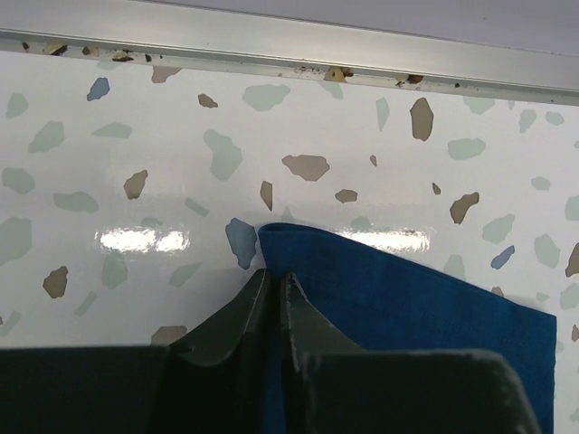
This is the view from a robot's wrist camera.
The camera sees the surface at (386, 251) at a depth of 16.4 centimetres.
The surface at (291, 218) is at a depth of 15.5 centimetres.
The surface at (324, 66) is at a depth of 16.5 centimetres.
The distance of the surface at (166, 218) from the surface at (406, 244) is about 10.8 centimetres.
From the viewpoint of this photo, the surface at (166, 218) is 14.5 centimetres away.
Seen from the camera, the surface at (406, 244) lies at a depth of 16.5 centimetres.
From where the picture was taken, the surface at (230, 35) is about 15.4 centimetres away.
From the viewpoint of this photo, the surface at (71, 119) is 13.9 centimetres away.
